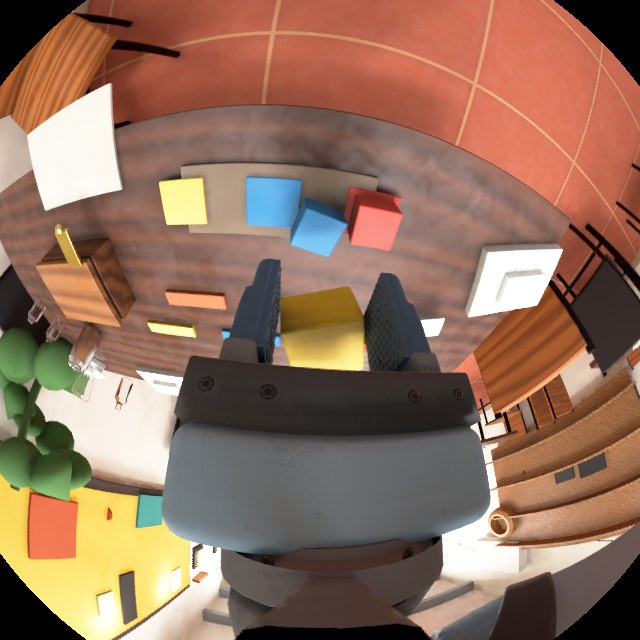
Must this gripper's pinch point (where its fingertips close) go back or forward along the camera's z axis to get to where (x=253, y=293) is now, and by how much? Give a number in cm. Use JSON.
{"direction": "back", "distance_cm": 3.6}

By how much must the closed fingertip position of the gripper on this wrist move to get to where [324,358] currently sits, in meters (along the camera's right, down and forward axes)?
(-0.001, 0.038, 0.011)

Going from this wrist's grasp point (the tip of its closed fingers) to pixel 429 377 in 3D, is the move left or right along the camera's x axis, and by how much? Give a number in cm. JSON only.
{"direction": "right", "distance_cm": 3.3}

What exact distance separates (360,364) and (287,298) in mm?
62

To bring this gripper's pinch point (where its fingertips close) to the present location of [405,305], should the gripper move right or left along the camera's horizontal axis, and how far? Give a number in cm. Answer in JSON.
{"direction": "right", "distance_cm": 3.5}

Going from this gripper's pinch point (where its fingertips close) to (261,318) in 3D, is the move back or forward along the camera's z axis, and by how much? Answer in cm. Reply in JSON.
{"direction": "back", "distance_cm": 4.3}

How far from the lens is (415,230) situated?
27.2 cm

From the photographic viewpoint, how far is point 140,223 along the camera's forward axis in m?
0.25

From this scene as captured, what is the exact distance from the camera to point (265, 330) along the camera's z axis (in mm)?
84

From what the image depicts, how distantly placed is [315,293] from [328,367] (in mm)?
47

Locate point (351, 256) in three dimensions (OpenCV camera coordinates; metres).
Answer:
(0.042, -0.084, 0.306)

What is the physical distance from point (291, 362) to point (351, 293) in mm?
55

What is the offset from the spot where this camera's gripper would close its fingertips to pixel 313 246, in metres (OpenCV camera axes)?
(-0.010, -0.062, 0.113)

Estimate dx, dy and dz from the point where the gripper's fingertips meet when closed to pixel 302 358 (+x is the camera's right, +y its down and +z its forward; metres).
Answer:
(-0.014, 0.038, 0.008)

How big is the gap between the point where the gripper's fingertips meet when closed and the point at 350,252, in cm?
18.9

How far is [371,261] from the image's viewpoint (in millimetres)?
312

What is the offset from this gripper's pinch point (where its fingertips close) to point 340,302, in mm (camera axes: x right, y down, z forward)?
(8, 5, 7)

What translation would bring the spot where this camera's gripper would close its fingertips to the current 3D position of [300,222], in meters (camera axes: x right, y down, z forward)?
(-0.023, -0.080, 0.090)

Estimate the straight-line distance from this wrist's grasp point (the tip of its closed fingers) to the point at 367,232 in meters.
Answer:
0.13

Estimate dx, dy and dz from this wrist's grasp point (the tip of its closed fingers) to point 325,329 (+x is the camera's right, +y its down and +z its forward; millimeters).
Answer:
(-1, 20, -4)
